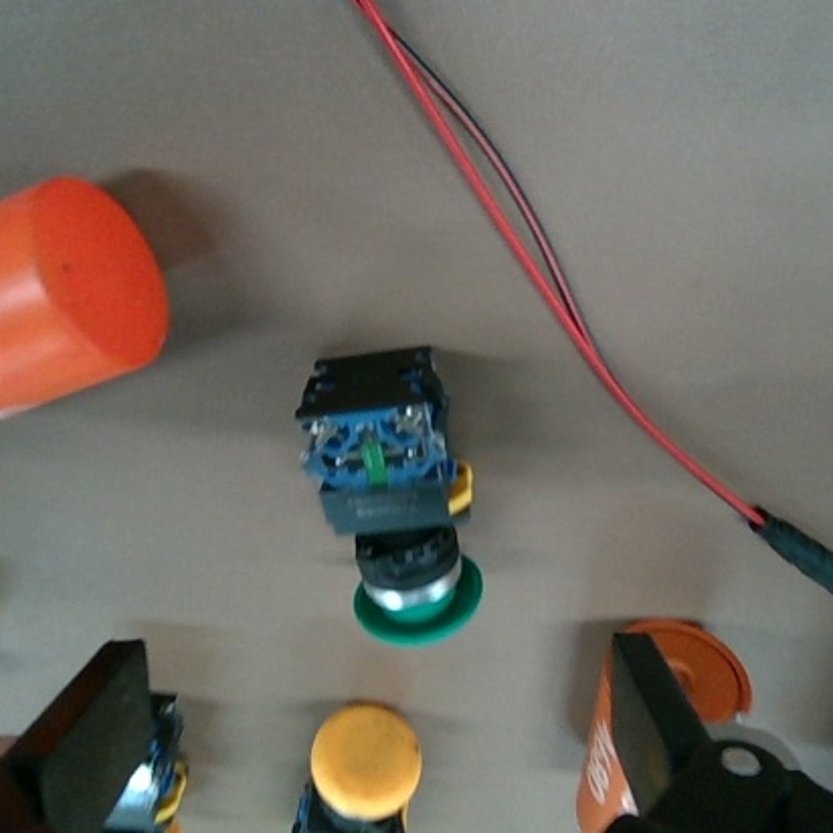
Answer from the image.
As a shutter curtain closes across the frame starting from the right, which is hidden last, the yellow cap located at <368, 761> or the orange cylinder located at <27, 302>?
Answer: The orange cylinder
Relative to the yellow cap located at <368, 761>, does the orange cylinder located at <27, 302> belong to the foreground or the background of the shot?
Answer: The foreground
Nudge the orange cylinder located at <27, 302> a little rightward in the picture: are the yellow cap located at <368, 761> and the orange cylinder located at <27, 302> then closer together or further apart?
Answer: Closer together
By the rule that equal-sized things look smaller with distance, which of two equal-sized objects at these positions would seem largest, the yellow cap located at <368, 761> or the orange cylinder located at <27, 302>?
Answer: The orange cylinder
